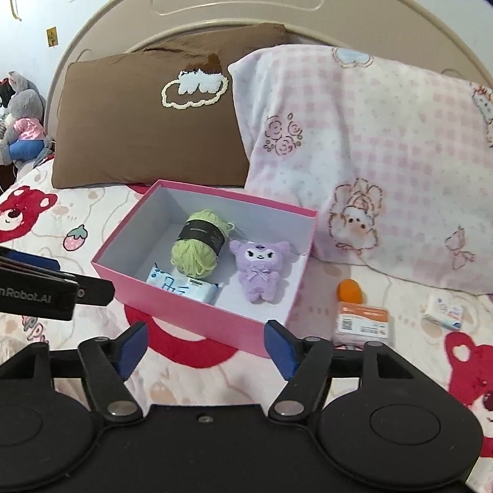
Q1. Using only one horizontal arrow key, which one, right or left, walks a crosshair from the purple plush onto the orange ball?
A1. Right

Q2. If a slot were just wide enough for the orange ball to pass through, could the pink box at 141,242 pass through it too?
A2. No

Q3. Is a rightward move in the image the correct choice for getting from the purple plush to the orange ball?
A3. Yes

Q4. Which of the pink box at 141,242 or the orange ball would a compact lightbox less easily hold for photographing?
A4. The pink box

